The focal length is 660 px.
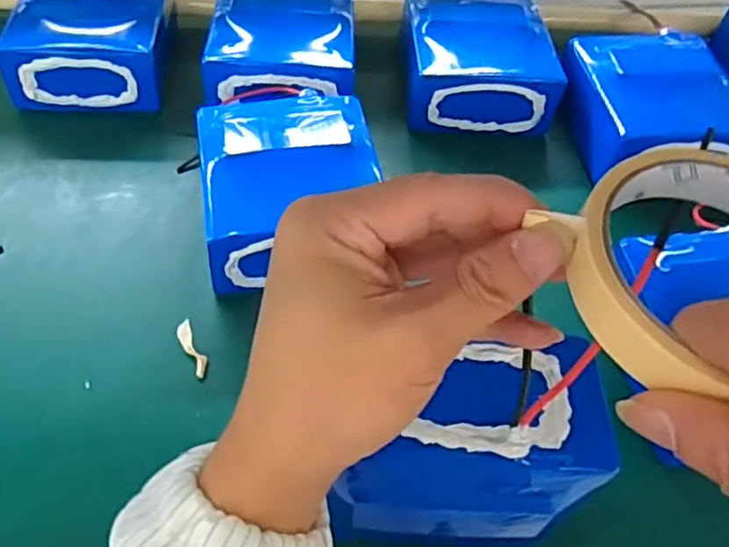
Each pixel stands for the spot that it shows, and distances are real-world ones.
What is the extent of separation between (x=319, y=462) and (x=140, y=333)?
33.4cm

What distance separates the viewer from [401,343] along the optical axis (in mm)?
198

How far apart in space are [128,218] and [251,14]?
0.230m

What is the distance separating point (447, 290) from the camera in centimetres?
20.8

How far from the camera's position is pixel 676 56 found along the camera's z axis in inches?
24.00

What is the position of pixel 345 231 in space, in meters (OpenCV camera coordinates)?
(-0.006, -0.014, 0.209)

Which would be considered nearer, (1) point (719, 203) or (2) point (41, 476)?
(1) point (719, 203)

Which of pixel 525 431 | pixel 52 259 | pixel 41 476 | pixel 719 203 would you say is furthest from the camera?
pixel 52 259

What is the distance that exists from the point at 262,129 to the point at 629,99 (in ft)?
1.058

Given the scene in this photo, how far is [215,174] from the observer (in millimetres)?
498

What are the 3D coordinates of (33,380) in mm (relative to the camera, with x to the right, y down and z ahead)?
(-238, 76, 473)

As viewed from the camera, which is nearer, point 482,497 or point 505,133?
point 482,497

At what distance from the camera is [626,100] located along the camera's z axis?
1.897 ft

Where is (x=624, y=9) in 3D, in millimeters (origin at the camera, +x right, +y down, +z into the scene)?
(298, -304, 743)

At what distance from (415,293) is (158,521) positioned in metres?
0.110

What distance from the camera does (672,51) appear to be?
60.8cm

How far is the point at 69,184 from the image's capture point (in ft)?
1.877

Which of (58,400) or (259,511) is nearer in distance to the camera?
(259,511)

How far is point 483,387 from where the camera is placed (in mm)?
341

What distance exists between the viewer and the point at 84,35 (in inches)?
22.42

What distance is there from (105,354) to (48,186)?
181 millimetres

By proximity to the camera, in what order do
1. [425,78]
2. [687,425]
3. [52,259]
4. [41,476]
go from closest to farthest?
[687,425]
[41,476]
[52,259]
[425,78]

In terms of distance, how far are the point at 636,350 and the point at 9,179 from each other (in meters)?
0.553
